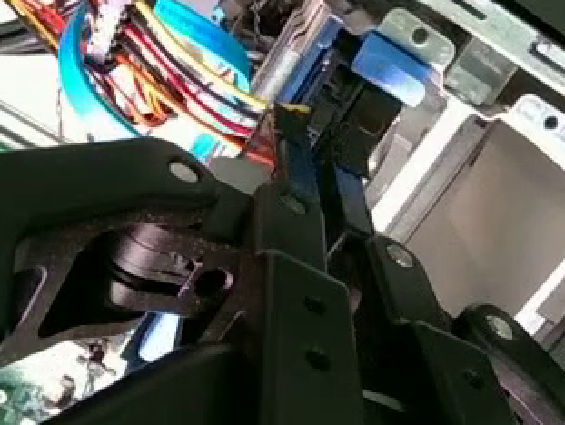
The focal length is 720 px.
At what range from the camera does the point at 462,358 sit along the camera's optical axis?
0.10 m

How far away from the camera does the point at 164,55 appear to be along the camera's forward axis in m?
0.16

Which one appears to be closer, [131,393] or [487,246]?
[131,393]

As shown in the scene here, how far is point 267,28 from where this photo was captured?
0.915ft

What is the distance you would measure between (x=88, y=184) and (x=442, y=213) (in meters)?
0.24

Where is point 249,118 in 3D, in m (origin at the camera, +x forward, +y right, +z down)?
(0.166, -0.008, -0.022)

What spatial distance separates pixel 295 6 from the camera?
0.892ft

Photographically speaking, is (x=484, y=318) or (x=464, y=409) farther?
(x=484, y=318)

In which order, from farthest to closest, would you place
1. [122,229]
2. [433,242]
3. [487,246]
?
[433,242], [487,246], [122,229]

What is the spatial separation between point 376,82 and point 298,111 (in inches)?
0.75

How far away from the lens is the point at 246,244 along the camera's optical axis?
4.44 inches

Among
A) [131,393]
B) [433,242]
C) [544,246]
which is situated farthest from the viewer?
[433,242]

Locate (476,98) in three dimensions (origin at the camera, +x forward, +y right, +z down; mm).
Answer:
(168, 45, -26)

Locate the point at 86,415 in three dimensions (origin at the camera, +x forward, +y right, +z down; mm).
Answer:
(72, -20, 20)

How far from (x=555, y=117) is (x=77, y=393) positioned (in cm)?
28.2

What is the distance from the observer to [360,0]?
162mm

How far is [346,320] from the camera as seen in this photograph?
0.307 ft

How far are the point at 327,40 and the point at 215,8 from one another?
0.14 metres

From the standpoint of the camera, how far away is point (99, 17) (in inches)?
6.14

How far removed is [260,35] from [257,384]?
0.22 metres

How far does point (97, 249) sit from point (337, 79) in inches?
3.20

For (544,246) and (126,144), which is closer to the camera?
(126,144)

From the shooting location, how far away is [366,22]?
16.0 centimetres
